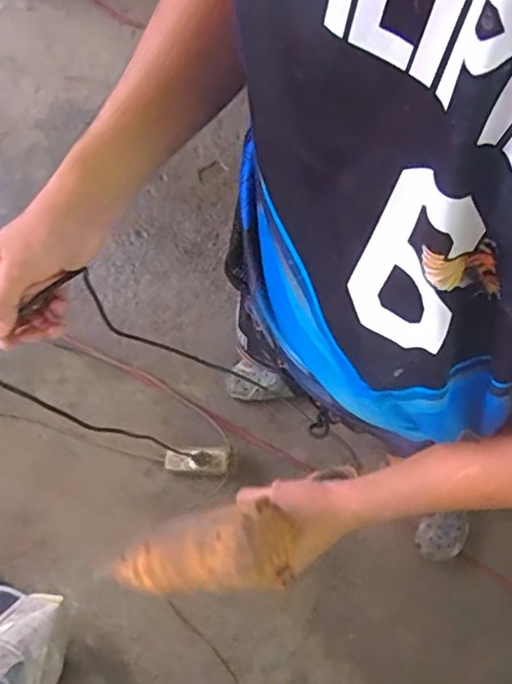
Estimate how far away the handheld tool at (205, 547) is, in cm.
50.2
